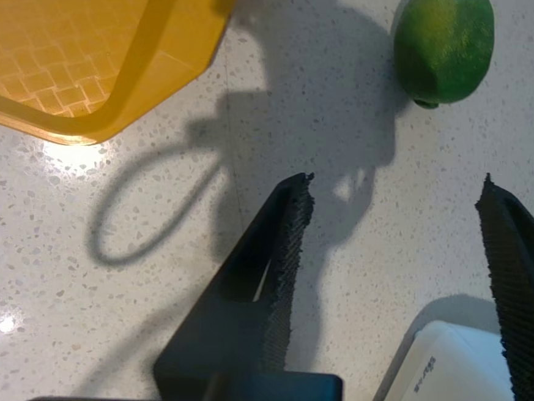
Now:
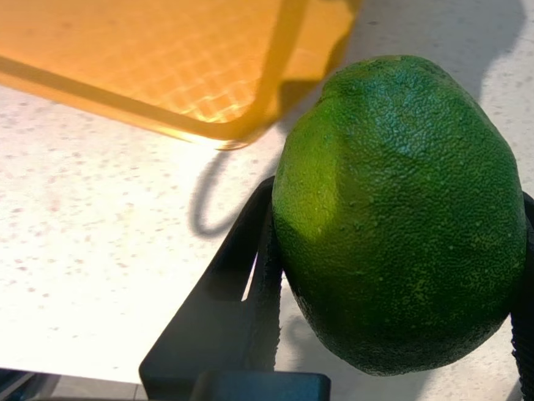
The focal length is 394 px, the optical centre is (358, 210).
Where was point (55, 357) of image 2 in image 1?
out of view
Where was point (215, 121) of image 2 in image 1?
[61, 114]
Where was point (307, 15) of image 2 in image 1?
[171, 20]
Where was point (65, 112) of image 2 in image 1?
out of view
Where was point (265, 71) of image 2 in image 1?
[123, 69]
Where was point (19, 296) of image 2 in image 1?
out of view
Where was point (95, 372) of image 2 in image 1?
out of view
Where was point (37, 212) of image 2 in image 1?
out of view
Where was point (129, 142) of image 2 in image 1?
out of view
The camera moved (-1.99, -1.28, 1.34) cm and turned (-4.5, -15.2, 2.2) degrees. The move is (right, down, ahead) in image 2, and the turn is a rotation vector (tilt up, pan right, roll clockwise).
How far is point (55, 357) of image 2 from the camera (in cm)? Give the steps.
Same point in image 1: out of view, so can't triangulate
Depth ≈ 26.4 cm
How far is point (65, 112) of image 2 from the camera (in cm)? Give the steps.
Same point in image 1: out of view, so can't triangulate
Depth ≈ 21.3 cm
